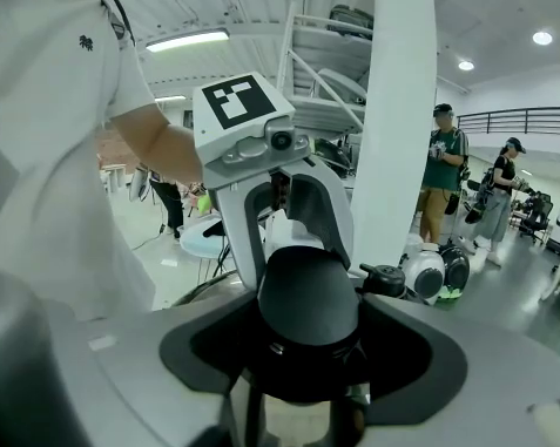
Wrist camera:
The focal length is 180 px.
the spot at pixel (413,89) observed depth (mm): 502
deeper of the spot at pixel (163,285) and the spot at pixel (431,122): spot at pixel (163,285)
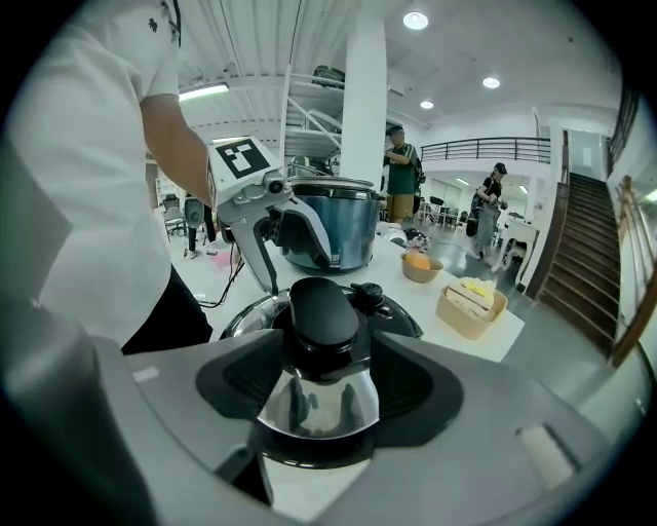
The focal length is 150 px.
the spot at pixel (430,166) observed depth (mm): 5900
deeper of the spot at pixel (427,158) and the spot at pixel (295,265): spot at pixel (427,158)
